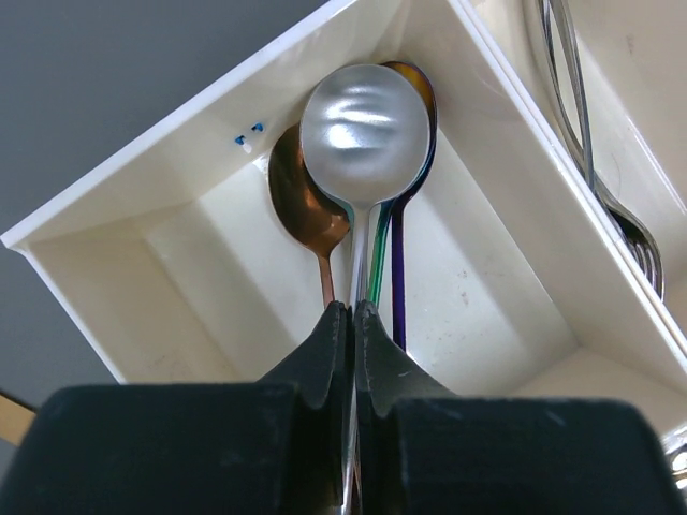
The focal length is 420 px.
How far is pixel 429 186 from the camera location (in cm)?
19.1

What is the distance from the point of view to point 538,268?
18.8 centimetres

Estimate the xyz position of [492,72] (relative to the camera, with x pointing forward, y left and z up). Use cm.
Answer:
(12.1, -4.2, 5.4)

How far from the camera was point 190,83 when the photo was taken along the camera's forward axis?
187 millimetres

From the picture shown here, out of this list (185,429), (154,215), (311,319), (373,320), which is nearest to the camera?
(185,429)

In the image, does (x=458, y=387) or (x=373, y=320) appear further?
(x=458, y=387)

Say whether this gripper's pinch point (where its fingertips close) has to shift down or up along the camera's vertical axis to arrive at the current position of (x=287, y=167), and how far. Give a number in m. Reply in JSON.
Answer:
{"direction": "up", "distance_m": 0.056}

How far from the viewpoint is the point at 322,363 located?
9.0cm

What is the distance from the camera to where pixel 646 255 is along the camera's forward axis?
0.585ft

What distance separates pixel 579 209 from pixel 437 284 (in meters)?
0.079

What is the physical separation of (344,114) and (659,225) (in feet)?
0.512

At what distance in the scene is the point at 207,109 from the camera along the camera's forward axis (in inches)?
4.74

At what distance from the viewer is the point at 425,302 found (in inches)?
7.67

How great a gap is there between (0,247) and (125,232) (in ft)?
0.250

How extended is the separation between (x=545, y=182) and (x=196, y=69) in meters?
0.154

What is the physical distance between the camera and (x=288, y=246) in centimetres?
19.2

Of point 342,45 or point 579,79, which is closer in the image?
point 342,45

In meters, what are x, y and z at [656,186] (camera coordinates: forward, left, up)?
(0.188, -0.139, 0.033)

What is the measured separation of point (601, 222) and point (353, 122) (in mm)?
83

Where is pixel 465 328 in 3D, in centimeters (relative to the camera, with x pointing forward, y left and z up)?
(19.6, -5.4, -3.3)

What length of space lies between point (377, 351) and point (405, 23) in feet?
0.377

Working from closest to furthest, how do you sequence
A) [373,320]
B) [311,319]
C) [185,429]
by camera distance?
[185,429] → [373,320] → [311,319]

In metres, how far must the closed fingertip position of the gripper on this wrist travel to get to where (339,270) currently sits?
0.044

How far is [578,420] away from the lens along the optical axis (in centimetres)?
3.2

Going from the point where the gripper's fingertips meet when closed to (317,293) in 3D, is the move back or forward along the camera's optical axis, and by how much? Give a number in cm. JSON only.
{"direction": "forward", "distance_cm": 4.4}

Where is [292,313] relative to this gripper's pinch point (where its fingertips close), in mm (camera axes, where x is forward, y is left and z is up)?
(45, 27, -7)

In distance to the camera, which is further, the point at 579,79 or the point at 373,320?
the point at 579,79
